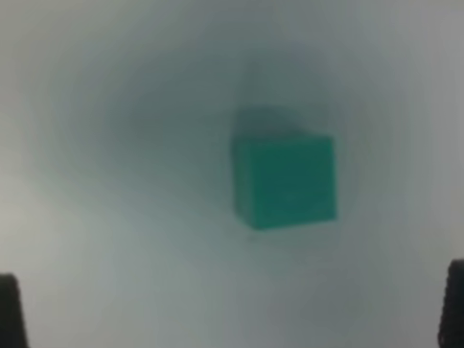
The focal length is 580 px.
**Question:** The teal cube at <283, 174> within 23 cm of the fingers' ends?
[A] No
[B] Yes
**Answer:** B

